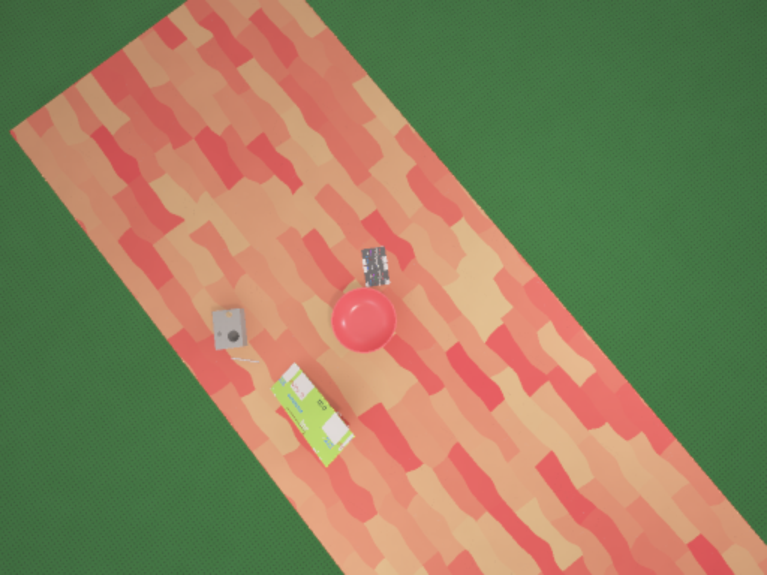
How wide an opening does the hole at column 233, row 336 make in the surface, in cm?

2.5

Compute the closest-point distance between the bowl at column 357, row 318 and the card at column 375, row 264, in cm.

2.4

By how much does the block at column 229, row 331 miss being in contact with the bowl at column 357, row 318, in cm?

19.3

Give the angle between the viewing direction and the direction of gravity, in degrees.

5

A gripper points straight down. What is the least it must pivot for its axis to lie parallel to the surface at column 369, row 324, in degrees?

90

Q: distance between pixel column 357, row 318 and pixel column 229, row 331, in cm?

27.2

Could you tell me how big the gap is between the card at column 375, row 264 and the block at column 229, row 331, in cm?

27.4

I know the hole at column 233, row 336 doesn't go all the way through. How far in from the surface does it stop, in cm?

2.6

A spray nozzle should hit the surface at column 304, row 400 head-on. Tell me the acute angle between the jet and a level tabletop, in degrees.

59

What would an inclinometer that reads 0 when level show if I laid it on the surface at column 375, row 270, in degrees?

0

